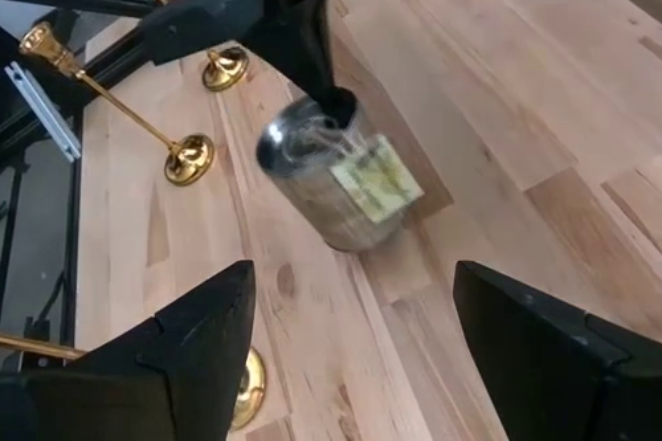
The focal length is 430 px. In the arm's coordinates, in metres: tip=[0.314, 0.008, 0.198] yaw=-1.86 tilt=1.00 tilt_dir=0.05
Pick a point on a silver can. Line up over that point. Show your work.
Silver can: at (303, 137)
Going straight down, the gripper lands at: (493, 387)
Gap right in the picture ≈ -0.072 m
Gap up in the picture ≈ 0.142 m
Picture right, in the arm's axes = (cos(yaw), sin(yaw)) = (cos(-1.86), sin(-1.86)) = (-0.285, -0.958)
Picture up, in the arm's axes = (-sin(yaw), cos(yaw)) = (0.958, -0.285)
Move = gap right * picture right + gap up * picture up = -0.072 * (-0.285, -0.958) + 0.142 * (0.958, -0.285) = (0.157, 0.029) m
New position = tip + move = (0.314, 0.008) + (0.157, 0.029) = (0.471, 0.037) m
Distance to move = sqrt(0.157^2 + 0.029^2) = 0.160 m
Already lined up (within 0.02 m)? 0.160 >= 0.02, so no
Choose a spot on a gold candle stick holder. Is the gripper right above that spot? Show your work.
Gold candle stick holder: at (188, 160)
Going straight down, the gripper lands at: (493, 387)
Gap right in the picture ≈ -0.273 m
Gap up in the picture ≈ 0.253 m
Picture right, in the arm's axes = (cos(yaw), sin(yaw)) = (cos(-1.86), sin(-1.86)) = (-0.285, -0.958)
Picture up, in the arm's axes = (-sin(yaw), cos(yaw)) = (0.958, -0.285)
Move = gap right * picture right + gap up * picture up = -0.273 * (-0.285, -0.958) + 0.253 * (0.958, -0.285) = (0.320, 0.189) m
New position = tip + move = (0.314, 0.008) + (0.320, 0.189) = (0.634, 0.197) m
Distance to move = sqrt(0.320^2 + 0.189^2) = 0.372 m
Lined up (within 0.02 m)? 0.372 >= 0.02, so no
